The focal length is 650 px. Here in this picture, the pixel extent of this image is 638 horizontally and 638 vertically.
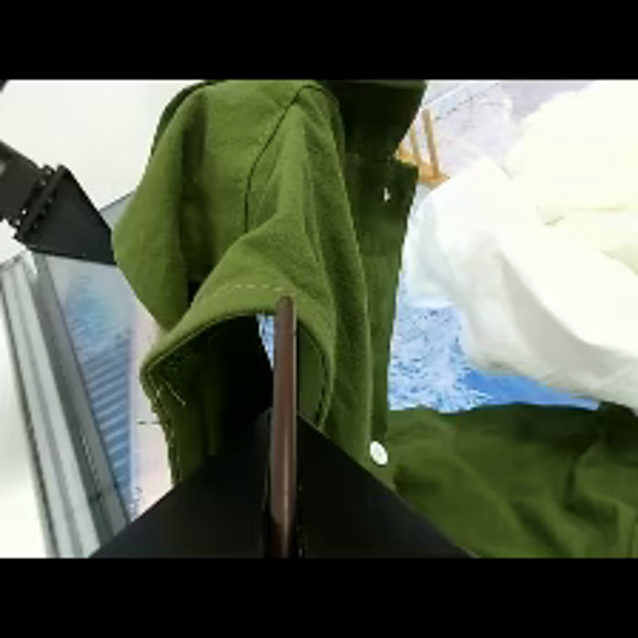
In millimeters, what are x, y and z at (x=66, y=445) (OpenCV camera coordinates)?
(-220, 96, 684)

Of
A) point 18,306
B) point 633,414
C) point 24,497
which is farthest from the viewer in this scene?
point 18,306

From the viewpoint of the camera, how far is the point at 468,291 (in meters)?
0.538

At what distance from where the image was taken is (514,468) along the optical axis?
19.50 inches

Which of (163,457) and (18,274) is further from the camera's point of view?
(18,274)

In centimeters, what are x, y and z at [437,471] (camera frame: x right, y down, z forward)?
(12.6, 9.3, 51.5)

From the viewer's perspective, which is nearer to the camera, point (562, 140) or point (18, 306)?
point (562, 140)

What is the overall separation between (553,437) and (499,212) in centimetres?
18.6

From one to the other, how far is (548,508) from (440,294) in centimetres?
22.0

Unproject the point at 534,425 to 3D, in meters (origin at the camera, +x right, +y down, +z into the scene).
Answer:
(0.203, 0.057, 0.516)

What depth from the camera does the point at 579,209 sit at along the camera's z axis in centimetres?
51.6

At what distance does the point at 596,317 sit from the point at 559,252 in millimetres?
63

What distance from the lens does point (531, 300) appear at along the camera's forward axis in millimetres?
490

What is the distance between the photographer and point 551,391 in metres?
0.529

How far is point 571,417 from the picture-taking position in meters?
0.504

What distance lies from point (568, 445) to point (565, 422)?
0.075 feet

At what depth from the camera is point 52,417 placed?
72.6 centimetres

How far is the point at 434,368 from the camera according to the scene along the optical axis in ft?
1.976

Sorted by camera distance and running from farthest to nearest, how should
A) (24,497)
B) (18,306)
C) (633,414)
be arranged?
(18,306) > (24,497) > (633,414)

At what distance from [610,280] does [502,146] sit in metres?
0.415

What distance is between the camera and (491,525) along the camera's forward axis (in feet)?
1.522

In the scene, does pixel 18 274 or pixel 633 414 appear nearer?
pixel 633 414

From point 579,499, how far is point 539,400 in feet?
0.360
